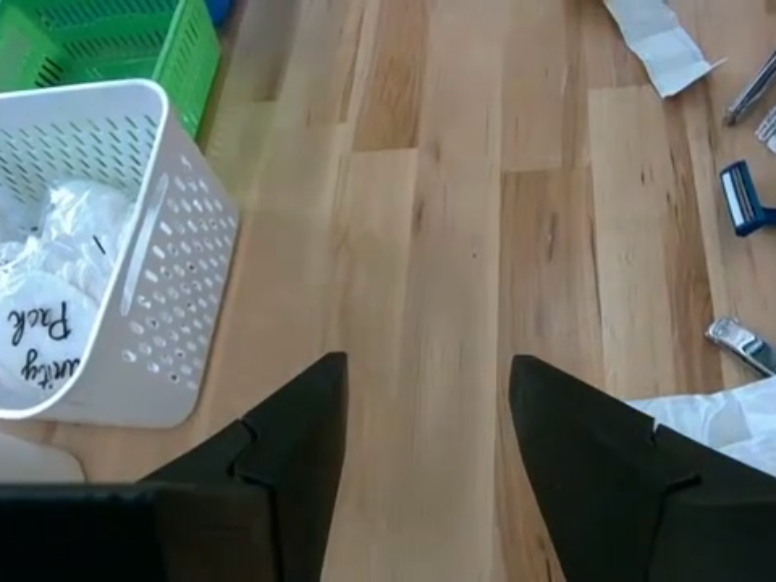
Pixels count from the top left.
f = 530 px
[request] What is the current distance between the fingertips and the white perforated basket located at (41, 243)? No need to be exact.
[reply] 219 mm
[request] Where is the sachets located at (768, 411) left-right relative to the gripper fingers, and how far? No need to be exact.
[reply] right 130 mm
[request] gripper pushed 50 mm where it points... still short of the sachets located at (768, 411)?
[reply] yes
